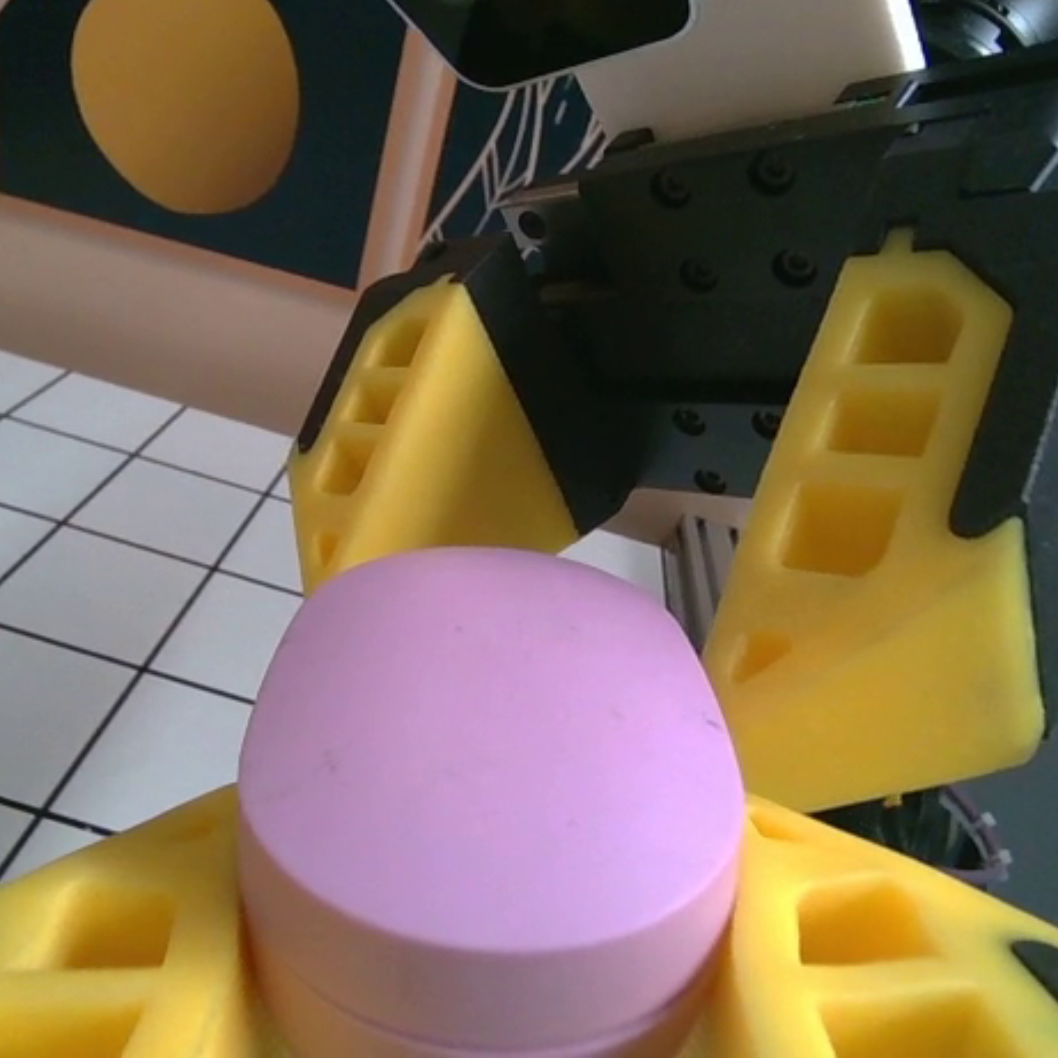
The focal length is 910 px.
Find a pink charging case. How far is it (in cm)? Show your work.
Position in the image: (492, 795)
Edge pixels: (242, 803), (742, 803)
Span in the image = 742 - 242 = 500 px
Physical span ~ 3.6 cm
Distance from the camera = focal length * physical span / span in the image = 910 * 3.6 / 500 = 6.6 cm
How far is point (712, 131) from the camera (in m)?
0.15
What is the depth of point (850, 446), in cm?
10.0
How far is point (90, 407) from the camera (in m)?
0.69
